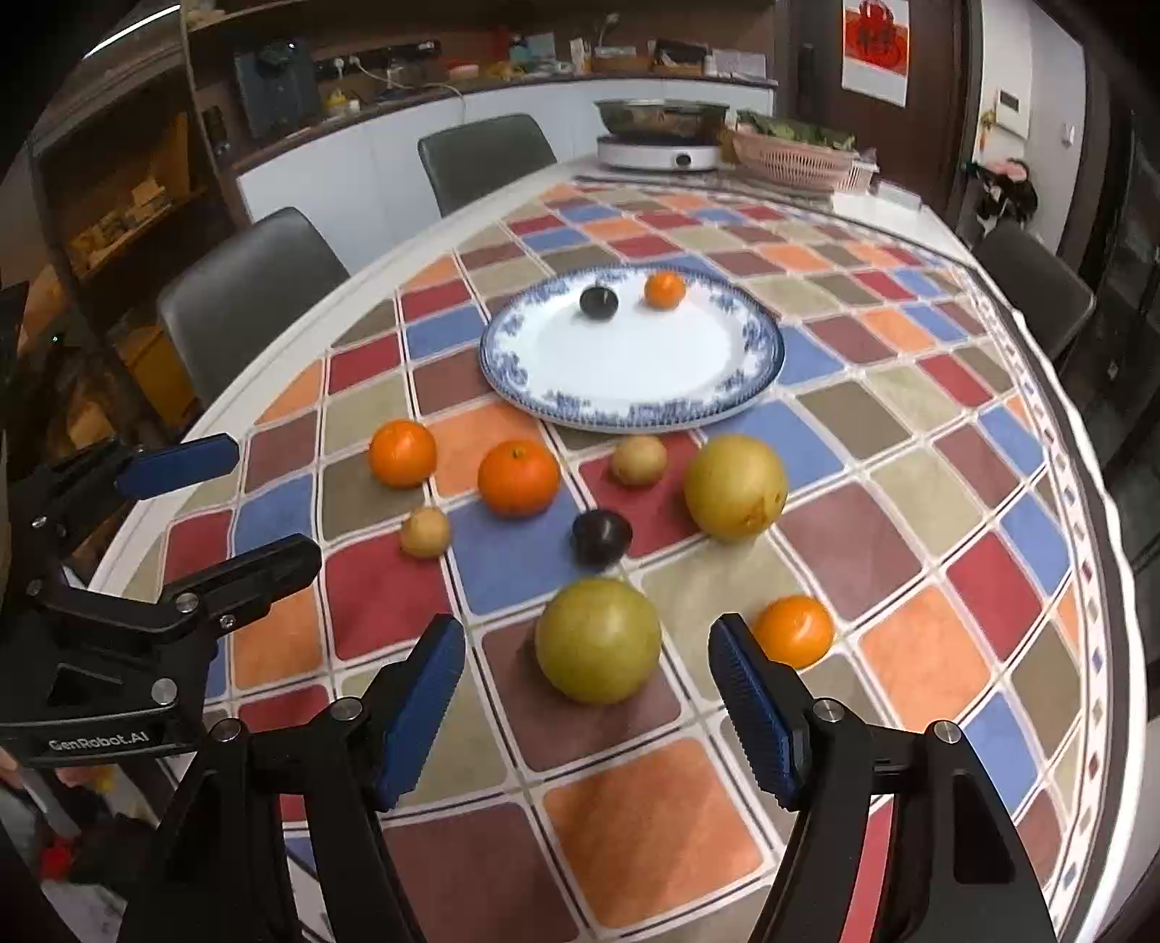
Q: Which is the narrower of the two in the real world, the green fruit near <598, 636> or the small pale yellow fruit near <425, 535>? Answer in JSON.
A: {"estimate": "small pale yellow fruit"}
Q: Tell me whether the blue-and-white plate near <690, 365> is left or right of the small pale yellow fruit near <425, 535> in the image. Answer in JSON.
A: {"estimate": "right"}
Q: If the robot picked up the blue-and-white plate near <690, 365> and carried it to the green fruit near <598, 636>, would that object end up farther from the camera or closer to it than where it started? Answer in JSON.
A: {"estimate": "closer"}
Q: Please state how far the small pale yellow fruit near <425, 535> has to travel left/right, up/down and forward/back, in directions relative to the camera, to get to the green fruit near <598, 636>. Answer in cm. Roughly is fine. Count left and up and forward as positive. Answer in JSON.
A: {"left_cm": -8, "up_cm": -3, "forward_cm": -5}
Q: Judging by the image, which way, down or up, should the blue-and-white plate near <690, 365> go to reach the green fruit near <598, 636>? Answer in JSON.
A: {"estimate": "down"}
